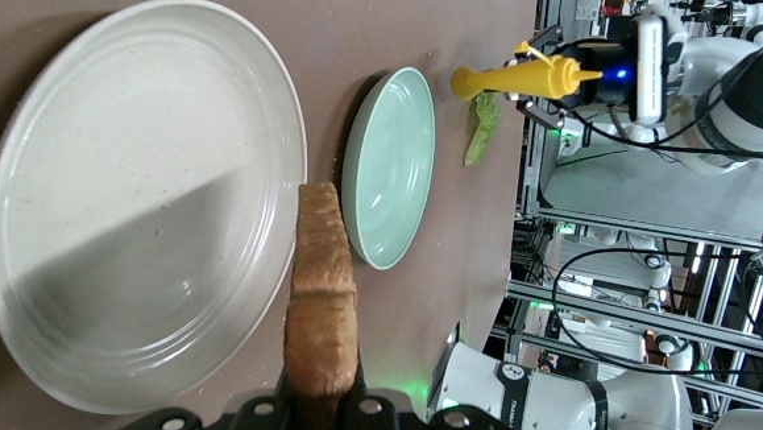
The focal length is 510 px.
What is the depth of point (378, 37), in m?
0.478
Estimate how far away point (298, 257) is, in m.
0.151
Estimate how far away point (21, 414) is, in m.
0.215
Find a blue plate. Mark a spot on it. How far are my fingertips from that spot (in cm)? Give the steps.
Where the fingertips would meet: at (325, 367), depth ~ 16.4 cm
Blue plate: at (386, 174), depth ~ 52.9 cm
Forward = object depth - fingertip depth = 52.9 - 16.4 = 36.5 cm
Right of the fingertips ~ 4.0 cm
Down from the fingertips ~ -6.2 cm
Straight-line distance = sqrt(forward**2 + right**2 + down**2) = sqrt(36.5**2 + 4.0**2 + (-6.2)**2) = 37.2 cm
